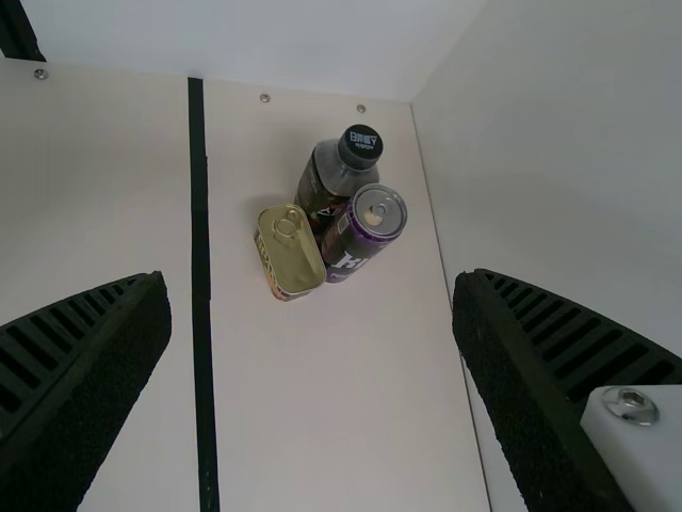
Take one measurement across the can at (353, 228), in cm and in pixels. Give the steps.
Real span ≈ 4.9 cm
Opposite edges: (340, 215), (377, 252)
Span in pixels = √((377 - 340)² + (252 - 215)²) = 52 px
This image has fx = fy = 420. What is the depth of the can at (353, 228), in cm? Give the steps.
Depth = focal length × real span / span in pixels = 420 × 4.9 / 52 = 39.6 cm
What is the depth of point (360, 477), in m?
0.445
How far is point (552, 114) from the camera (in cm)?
40.2
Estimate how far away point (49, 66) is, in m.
0.482
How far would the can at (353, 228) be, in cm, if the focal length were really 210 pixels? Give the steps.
Depth = focal length × real span / span in pixels = 210 × 4.9 / 52 = 19.8 cm
